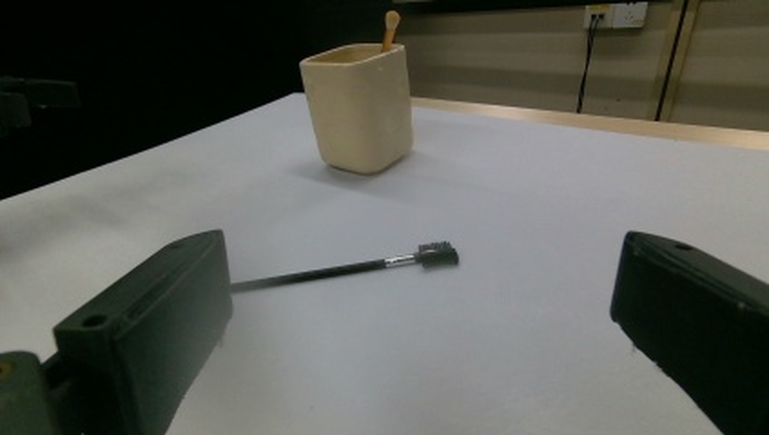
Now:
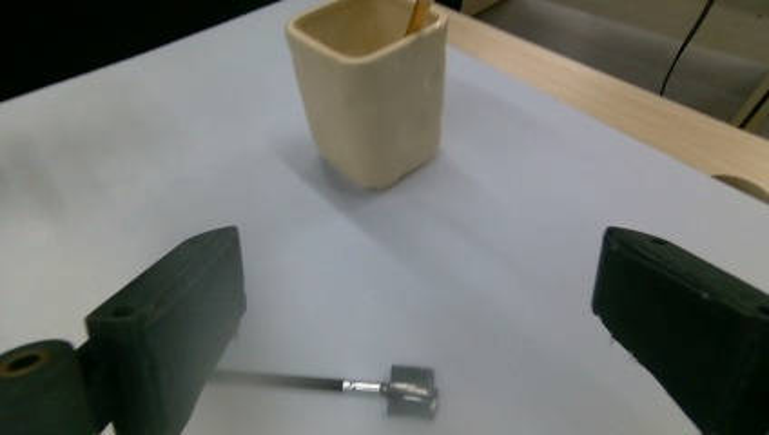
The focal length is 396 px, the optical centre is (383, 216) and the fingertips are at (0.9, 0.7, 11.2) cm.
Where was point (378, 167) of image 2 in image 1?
[372, 150]
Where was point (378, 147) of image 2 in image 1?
[372, 131]
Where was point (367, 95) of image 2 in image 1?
[362, 87]
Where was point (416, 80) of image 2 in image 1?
[392, 83]
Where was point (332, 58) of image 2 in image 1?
[336, 66]
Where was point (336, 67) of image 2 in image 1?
[339, 71]
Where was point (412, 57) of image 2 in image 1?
[388, 64]
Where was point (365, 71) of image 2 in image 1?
[360, 70]
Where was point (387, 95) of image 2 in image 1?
[375, 89]
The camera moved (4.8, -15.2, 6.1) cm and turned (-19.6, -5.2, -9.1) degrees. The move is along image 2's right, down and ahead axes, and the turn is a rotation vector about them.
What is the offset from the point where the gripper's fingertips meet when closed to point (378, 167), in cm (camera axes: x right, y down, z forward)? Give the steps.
In image 1: (372, 150)
Lens distortion: small
Corrected for the turn = (372, 150) rotated by (19.6, 5.2, 9.1) degrees = (433, -2)
Disparity in y = -2 − 167 = -169 px
Pixels from centre = -2 − 216 = -218 px
Depth = (focal length × move down − pixels from centre × move ahead) / disparity = (396 × (-15.2) − (-218) × 6.1) / (-169) = (-6019.2 − (-1329.8)) / (-169) = -4689.4 / (-169) = 27.7 cm
Right of the camera = (x − centre x) × depth / focal length = (378 − 383) × 27.7 / 396 = -0.3 cm
Down from the camera = (y − centre y) × depth / focal length = (167 − 216) × 27.7 / 396 = -3.4 cm
Offset = (right, down, depth) − fingertips = (-0.3, -3.4, 27.7) − (0.9, 0.7, 11.2) = (-1.2, -4.1, 16.5) cm
Between the fingers? no
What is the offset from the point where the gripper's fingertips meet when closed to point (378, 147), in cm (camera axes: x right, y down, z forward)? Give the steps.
In image 1: (372, 131)
Lens distortion: small
Corrected for the turn = (372, 131) rotated by (19.6, 5.2, 9.1) degrees = (437, -26)
Disparity in y = -26 − 147 = -173 px
Pixels from centre = -26 − 216 = -242 px
Depth = (focal length × move down − pixels from centre × move ahead) / disparity = (396 × (-15.2) − (-242) × 6.1) / (-173) = (-6019.2 − (-1476.2)) / (-173) = -4543 / (-173) = 26.3 cm
Right of the camera = (x − centre x) × depth / focal length = (378 − 383) × 26.3 / 396 = -0.3 cm
Down from the camera = (y − centre y) × depth / focal length = (147 − 216) × 26.3 / 396 = -4.6 cm
Offset = (right, down, depth) − fingertips = (-0.3, -4.6, 26.3) − (0.9, 0.7, 11.2) = (-1.2, -5.3, 15.1) cm
Between the fingers? no
